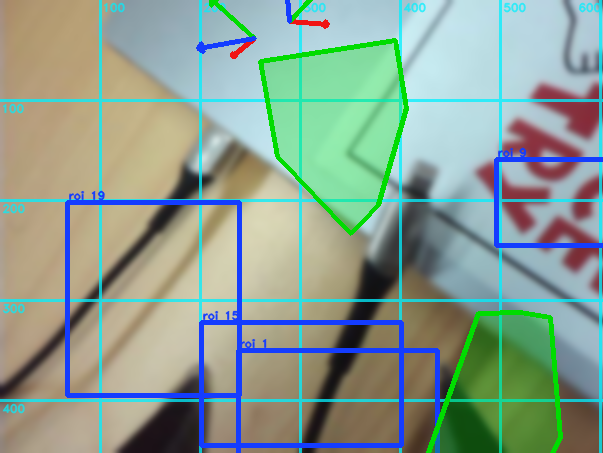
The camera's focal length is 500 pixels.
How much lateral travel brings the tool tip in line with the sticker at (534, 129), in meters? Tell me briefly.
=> It comes to 0.047 m to the right.
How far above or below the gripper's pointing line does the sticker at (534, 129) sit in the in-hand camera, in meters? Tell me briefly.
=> Jog 0.035 m up.
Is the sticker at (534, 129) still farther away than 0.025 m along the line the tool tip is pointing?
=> yes
